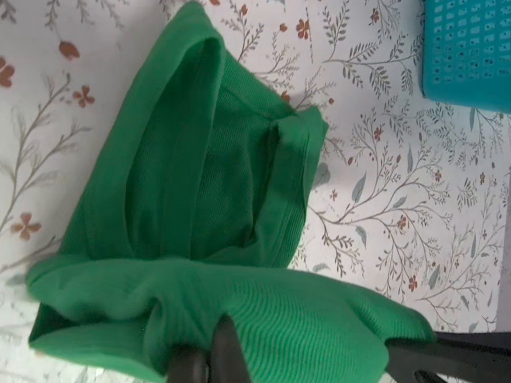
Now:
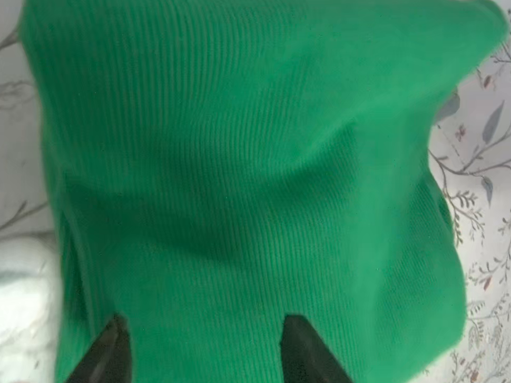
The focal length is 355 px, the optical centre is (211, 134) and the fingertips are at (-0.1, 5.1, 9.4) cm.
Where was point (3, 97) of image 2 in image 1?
[49, 179]
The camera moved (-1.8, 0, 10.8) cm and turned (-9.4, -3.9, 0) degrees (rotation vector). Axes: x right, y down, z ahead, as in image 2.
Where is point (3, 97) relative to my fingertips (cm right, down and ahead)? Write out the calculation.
Same point in image 1: (49, 179)
Lens distortion: small
With the camera's turn undone = (49, 179) rotated by (9.4, 3.9, 0) degrees = (78, 120)
Parallax in x = 78 − 3 = 75 px
Pixels from centre = 78 − 211 = -133 px
Depth = (focal length × move right − pixels from centre × move ahead) / parallax = (355 × (-1.8) − (-133) × 10.8) / 75 = (-639 − (-1436.4)) / 75 = 797.4 / 75 = 10.6 cm
Right of the camera = (x − centre x) × depth / focal length = (3 − 211) × 10.6 / 355 = -6.2 cm
Down from the camera = (y − centre y) × depth / focal length = (97 − 134) × 10.6 / 355 = -1.1 cm
Offset = (right, down, depth) − fingertips = (-6.2, -1.1, 10.6) − (-0.1, 5.1, 9.4) = (-6.1, -6.2, 1.2) cm
Between the fingers? no
